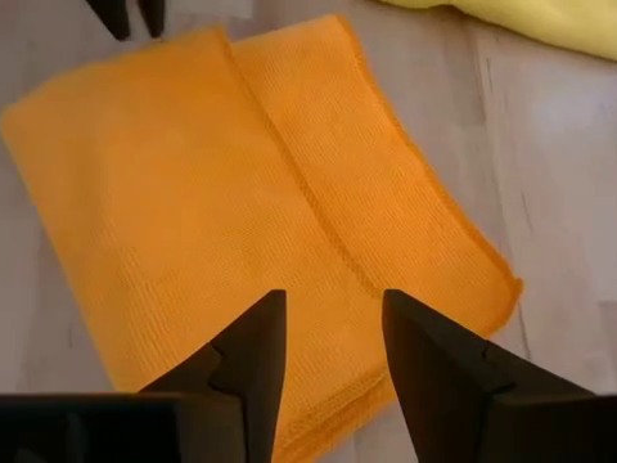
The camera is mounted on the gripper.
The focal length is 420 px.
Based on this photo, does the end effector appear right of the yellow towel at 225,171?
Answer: Yes
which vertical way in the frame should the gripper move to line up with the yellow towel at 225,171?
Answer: up
